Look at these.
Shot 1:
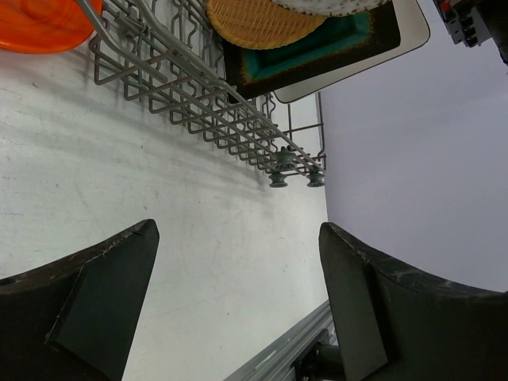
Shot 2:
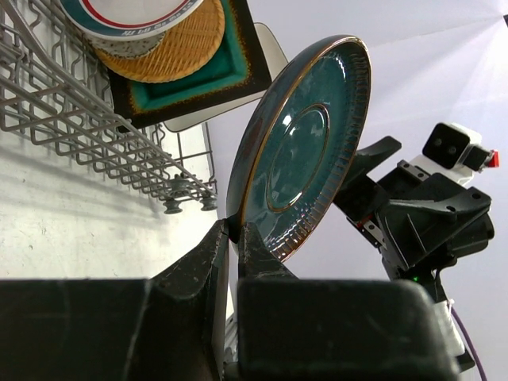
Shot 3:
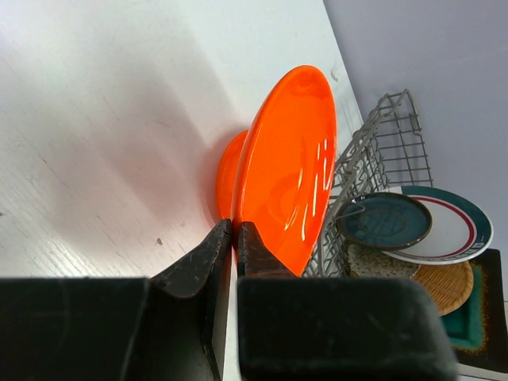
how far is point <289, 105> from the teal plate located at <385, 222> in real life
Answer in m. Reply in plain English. The straight-line distance between the teal plate located at <385, 222> and point <289, 105> is 0.371 meters.
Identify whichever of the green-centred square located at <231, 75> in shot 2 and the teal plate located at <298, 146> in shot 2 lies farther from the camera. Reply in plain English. For the green-centred square located at <231, 75> in shot 2 versus the teal plate located at <298, 146> in shot 2, the deeper object is the green-centred square.
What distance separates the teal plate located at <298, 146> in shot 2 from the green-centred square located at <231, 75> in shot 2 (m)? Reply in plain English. The segment joining the teal plate located at <298, 146> in shot 2 and the green-centred square located at <231, 75> in shot 2 has a length of 0.243 meters.
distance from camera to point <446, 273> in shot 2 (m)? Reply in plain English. The distance from the camera to point <446, 273> in shot 2 comes out to 0.825 meters.
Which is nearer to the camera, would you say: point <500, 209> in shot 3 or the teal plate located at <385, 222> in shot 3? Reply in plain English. Comparing how far point <500, 209> in shot 3 and the teal plate located at <385, 222> in shot 3 are from the camera, the nearer is the teal plate located at <385, 222> in shot 3.
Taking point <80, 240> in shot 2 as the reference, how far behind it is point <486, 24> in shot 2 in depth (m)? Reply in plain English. Taking point <80, 240> in shot 2 as the reference, point <486, 24> in shot 2 is farther away by 0.607 meters.
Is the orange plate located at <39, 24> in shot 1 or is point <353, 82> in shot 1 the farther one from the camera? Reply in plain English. Of the orange plate located at <39, 24> in shot 1 and point <353, 82> in shot 1, the one farther from the camera is point <353, 82> in shot 1.
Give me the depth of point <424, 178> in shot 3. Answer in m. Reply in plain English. The scene depth at point <424, 178> in shot 3 is 0.648 meters.
